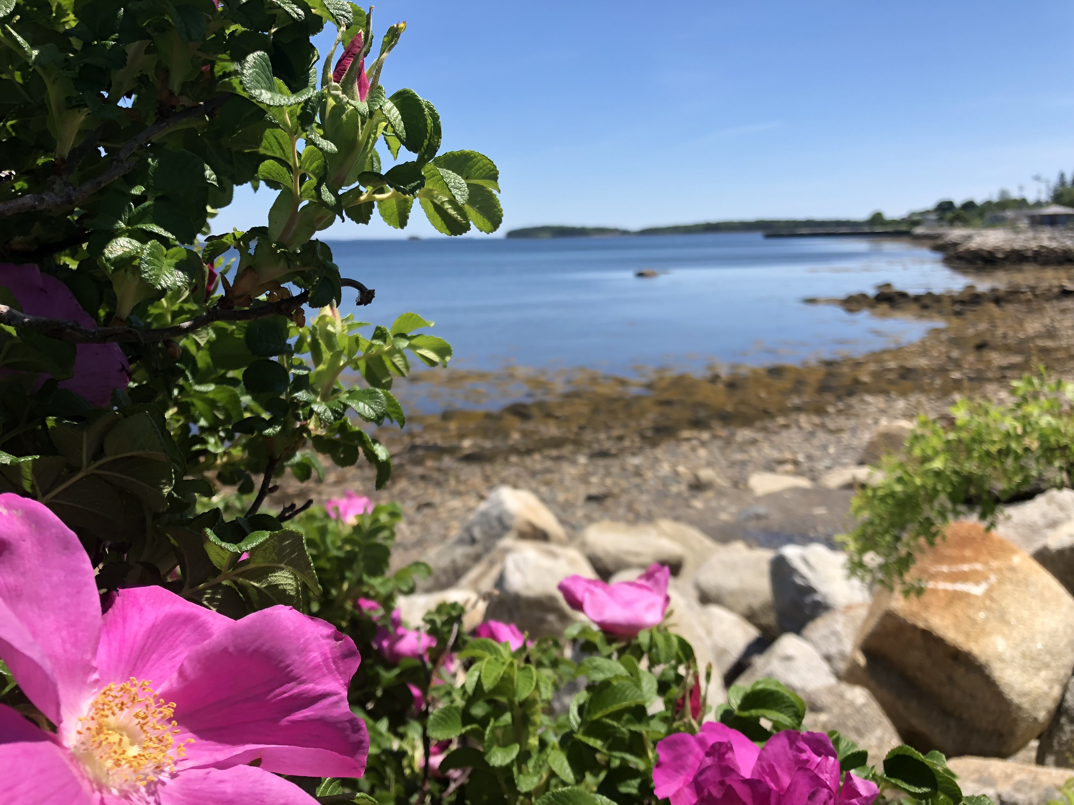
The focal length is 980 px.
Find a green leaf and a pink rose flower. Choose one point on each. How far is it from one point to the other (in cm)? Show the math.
Green leaf: at (269, 84), depth ~ 40.2 cm
Pink rose flower: at (621, 600), depth ~ 68.1 cm
Difference across the image ~ 31.6 cm
Depth difference = 68.1 - 40.2 = 27.9 cm
Total distance = sqrt(difference across the image**2 + depth difference**2) = sqrt(31.6**2 + 27.9**2) = 42.2 cm
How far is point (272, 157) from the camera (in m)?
0.46
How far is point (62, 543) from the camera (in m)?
0.34
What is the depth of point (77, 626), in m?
0.34
